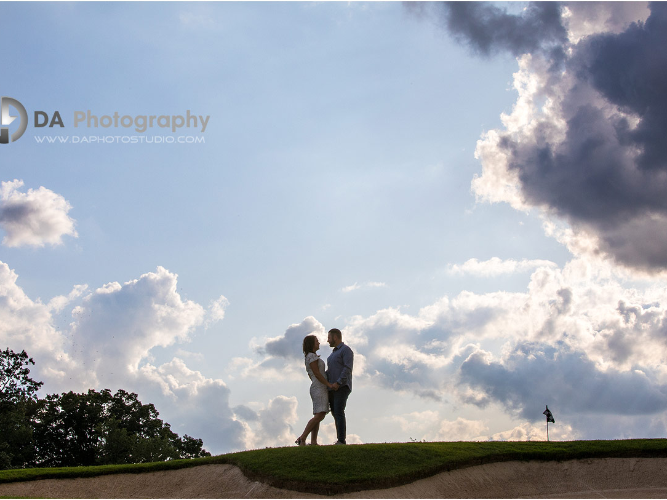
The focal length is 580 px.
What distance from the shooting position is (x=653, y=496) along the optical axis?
15.5 meters

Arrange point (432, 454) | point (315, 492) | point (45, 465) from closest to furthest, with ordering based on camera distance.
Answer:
point (315, 492) < point (432, 454) < point (45, 465)

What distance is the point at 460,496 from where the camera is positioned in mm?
15460

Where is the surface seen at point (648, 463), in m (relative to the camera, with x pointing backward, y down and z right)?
(-17.85, 6.55, 9.63)

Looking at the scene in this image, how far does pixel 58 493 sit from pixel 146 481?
2820mm

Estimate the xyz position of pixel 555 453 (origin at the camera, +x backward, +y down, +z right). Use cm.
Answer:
(-1808, 634, 689)

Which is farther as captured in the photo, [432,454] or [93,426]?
[93,426]

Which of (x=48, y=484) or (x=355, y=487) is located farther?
(x=48, y=484)

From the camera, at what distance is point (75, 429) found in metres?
58.7

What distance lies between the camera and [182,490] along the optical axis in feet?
55.2

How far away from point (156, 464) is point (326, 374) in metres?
7.50

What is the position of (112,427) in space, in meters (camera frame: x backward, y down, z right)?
(-53.92, 16.65, -20.59)

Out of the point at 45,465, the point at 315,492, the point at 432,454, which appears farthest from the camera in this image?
the point at 45,465

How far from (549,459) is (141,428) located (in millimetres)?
51519

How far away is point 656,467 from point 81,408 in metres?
55.6

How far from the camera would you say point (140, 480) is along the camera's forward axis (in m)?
18.2

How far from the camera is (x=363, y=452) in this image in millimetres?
16363

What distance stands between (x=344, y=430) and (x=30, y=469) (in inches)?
499

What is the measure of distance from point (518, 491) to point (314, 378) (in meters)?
6.49

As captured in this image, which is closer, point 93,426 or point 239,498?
point 239,498

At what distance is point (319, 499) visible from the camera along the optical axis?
45.7 ft

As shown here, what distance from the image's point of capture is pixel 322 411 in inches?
613

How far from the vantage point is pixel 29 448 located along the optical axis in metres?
49.2
